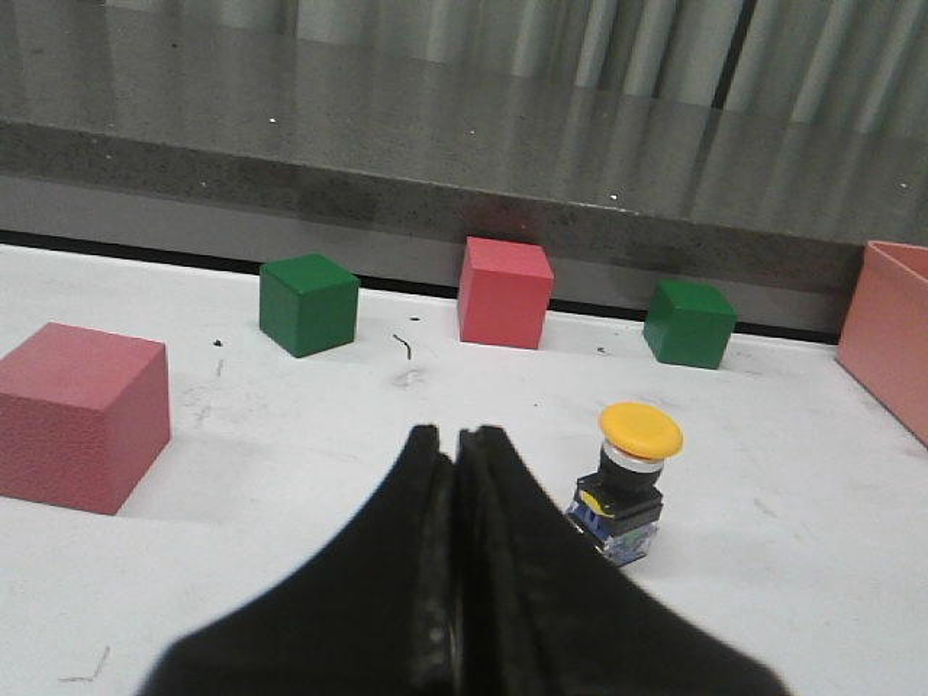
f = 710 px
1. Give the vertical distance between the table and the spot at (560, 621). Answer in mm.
200
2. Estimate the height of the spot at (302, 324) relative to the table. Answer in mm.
25
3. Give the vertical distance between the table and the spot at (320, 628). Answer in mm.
199
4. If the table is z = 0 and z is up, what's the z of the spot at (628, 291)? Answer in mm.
25
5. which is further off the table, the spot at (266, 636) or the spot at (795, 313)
spot at (266, 636)
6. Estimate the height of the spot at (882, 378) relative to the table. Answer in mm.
20
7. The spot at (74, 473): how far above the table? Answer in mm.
22
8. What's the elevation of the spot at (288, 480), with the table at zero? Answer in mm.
0
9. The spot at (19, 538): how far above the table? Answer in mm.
0
